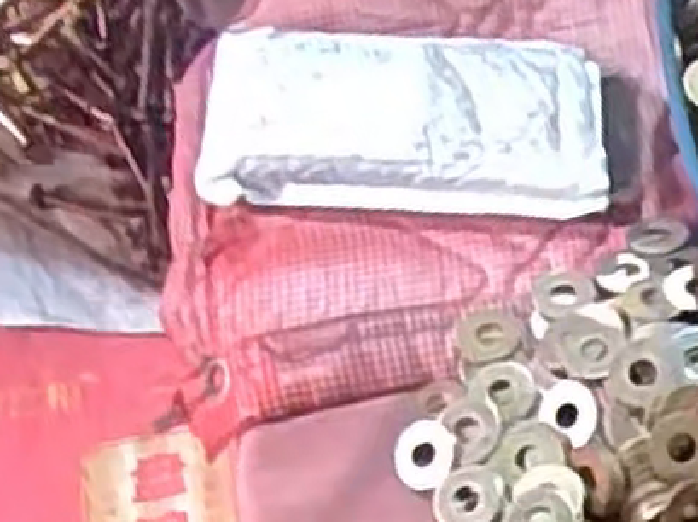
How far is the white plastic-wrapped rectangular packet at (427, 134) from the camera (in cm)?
56.8
